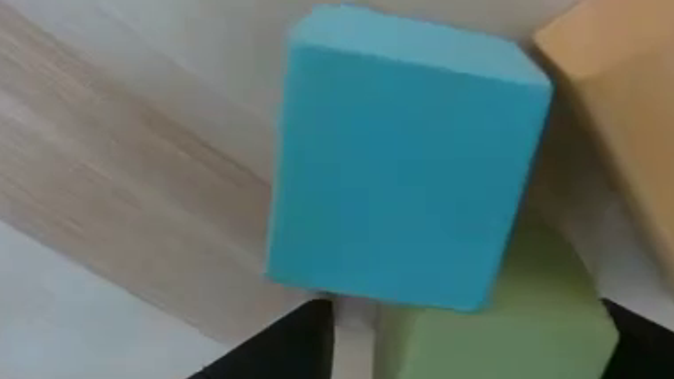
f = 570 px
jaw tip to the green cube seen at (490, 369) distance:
2.9 cm.
